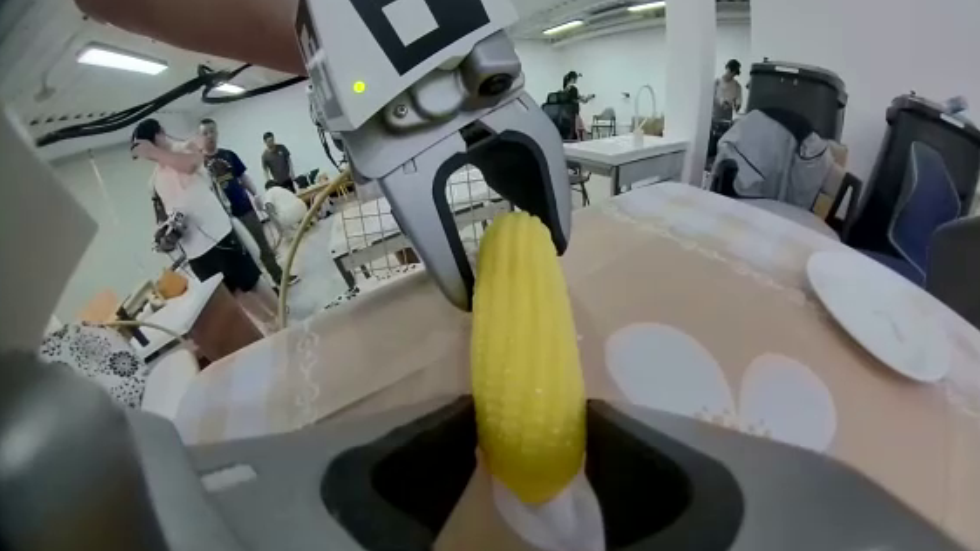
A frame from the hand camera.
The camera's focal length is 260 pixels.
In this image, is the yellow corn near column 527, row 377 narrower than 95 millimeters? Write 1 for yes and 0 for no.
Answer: 1
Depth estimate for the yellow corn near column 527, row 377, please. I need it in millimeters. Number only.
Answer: 93
